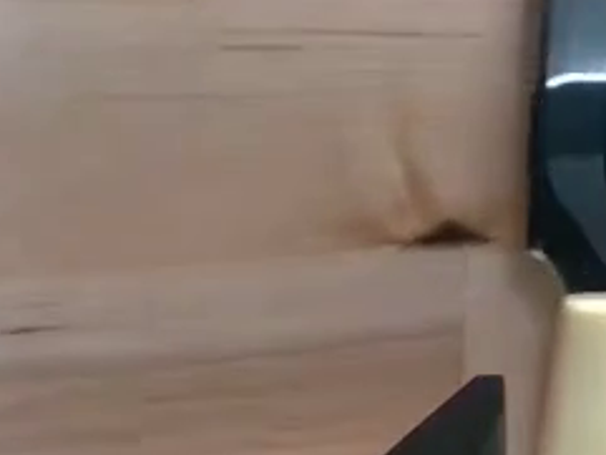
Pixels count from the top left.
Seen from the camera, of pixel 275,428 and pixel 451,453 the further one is pixel 275,428.
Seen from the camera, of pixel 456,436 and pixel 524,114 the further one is pixel 524,114.
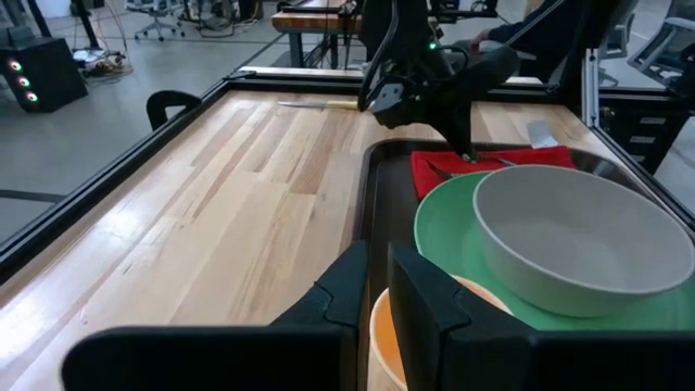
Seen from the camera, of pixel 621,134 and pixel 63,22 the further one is pixel 63,22.
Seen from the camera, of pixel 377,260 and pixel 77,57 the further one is pixel 77,57.
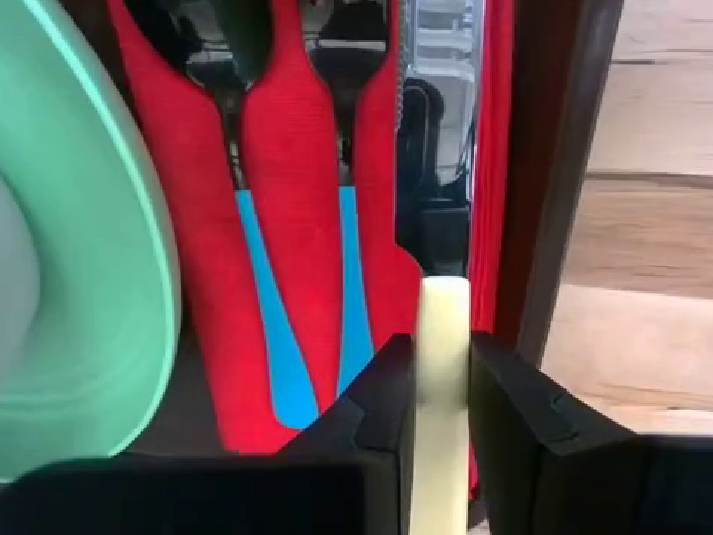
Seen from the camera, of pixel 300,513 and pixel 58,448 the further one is pixel 58,448.
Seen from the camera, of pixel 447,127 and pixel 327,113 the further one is pixel 327,113.
